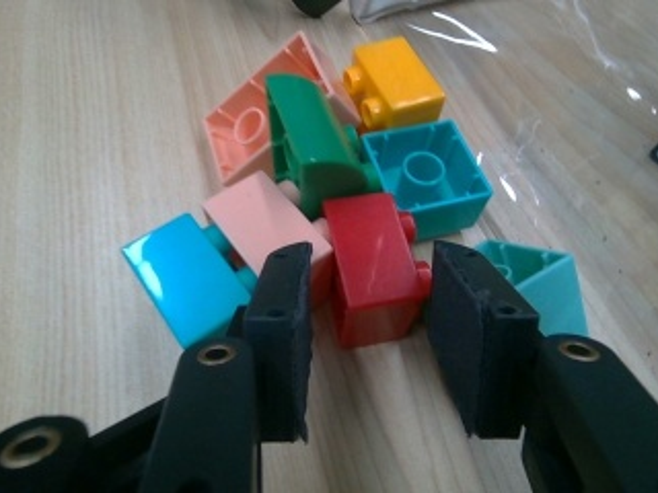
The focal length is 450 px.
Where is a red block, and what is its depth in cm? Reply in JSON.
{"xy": [373, 270], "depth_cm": 9.2}
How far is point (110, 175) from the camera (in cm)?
15.7
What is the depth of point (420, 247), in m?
0.147
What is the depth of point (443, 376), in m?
0.128
